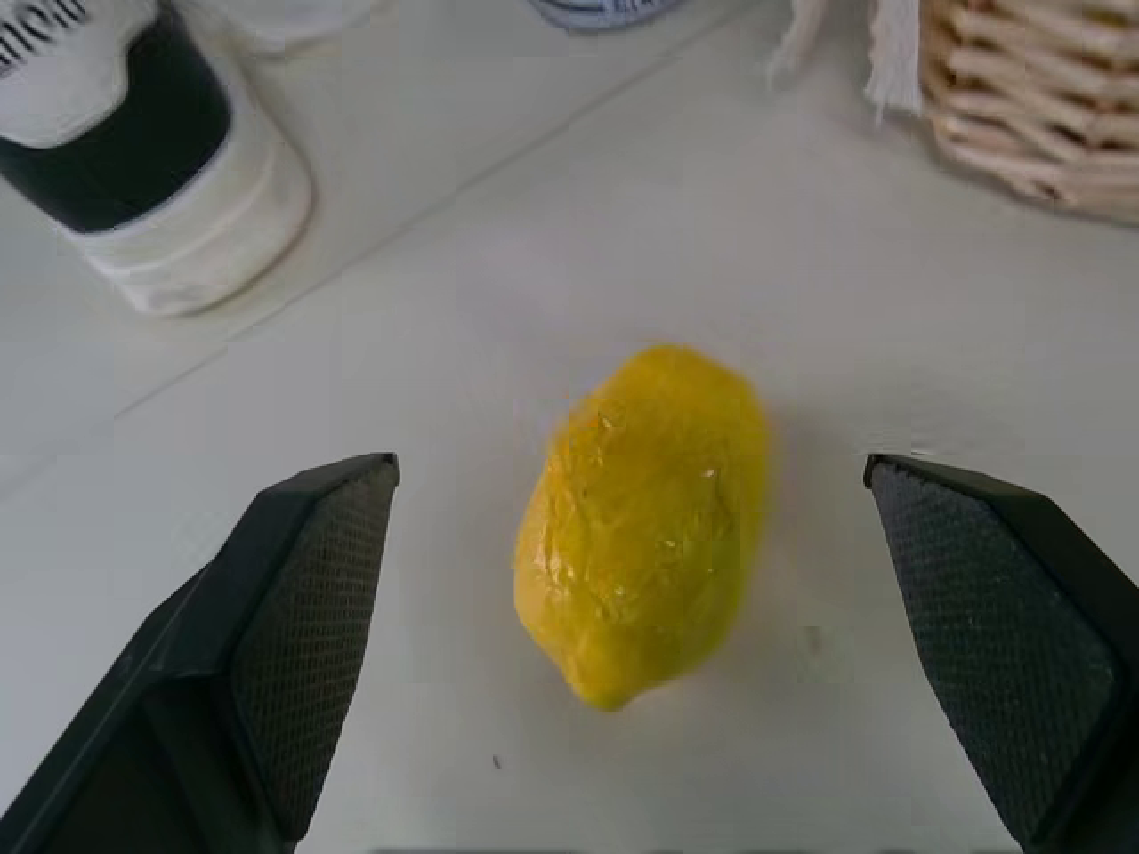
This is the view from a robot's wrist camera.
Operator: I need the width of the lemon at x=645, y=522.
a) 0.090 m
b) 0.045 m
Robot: b
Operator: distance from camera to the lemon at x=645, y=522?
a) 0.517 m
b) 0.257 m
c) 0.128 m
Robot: c
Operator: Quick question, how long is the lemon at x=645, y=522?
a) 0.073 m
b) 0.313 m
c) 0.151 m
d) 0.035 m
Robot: a
